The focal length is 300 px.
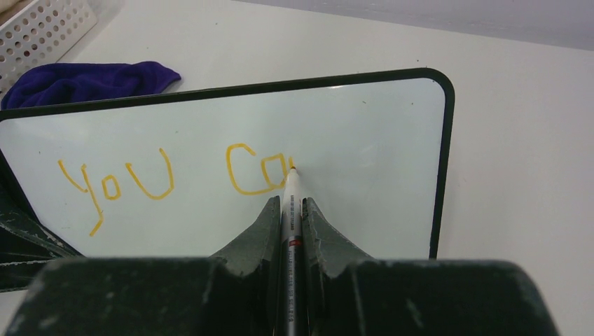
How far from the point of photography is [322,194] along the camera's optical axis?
0.20m

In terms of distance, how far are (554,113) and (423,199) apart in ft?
1.14

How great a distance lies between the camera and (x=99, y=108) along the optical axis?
18.4 centimetres

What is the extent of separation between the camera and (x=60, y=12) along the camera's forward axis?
0.46 meters

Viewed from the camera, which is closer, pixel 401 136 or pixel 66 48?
pixel 401 136

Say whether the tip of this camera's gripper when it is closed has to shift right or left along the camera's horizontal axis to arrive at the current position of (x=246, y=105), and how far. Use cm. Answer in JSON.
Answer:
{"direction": "left", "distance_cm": 2.8}

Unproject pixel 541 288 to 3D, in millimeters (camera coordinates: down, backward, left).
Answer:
(119, -299, -245)

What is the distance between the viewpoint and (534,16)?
450 mm

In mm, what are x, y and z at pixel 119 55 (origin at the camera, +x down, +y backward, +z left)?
(-184, -487, 286)

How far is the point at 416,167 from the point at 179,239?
17.1 centimetres

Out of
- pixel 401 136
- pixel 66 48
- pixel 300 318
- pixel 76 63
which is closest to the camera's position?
pixel 300 318

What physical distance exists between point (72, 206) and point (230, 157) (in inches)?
4.87

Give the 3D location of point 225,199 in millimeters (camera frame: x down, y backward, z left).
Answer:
(20, -205, 47)

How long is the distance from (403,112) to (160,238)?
7.33 inches

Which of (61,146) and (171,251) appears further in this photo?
(171,251)

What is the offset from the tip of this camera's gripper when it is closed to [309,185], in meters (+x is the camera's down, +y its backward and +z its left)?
(-0.006, -0.049, -0.011)

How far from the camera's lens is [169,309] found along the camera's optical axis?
31mm

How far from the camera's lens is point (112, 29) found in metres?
0.52

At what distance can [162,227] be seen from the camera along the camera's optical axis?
0.706 feet

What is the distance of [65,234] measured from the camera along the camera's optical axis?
0.22 metres

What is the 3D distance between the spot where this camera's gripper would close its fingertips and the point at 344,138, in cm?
6.1

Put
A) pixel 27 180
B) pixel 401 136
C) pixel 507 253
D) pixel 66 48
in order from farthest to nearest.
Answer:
pixel 66 48 → pixel 507 253 → pixel 27 180 → pixel 401 136

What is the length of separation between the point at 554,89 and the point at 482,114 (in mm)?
119

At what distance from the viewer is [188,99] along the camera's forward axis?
18.1 centimetres

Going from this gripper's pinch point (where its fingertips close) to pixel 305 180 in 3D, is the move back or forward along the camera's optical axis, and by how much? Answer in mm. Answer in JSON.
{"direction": "forward", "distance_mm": 48}

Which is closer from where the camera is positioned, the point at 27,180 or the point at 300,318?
the point at 300,318

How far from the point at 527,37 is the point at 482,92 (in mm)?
149
